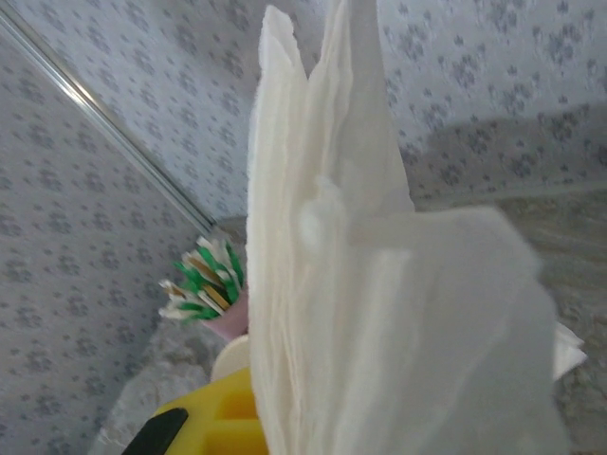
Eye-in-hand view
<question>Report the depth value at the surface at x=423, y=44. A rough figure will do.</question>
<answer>It's about 52 centimetres away.</answer>
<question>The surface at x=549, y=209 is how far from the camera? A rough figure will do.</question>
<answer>Roughly 58 centimetres.</answer>
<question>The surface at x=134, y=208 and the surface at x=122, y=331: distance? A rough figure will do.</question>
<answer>Roughly 29 centimetres in a straight line.</answer>
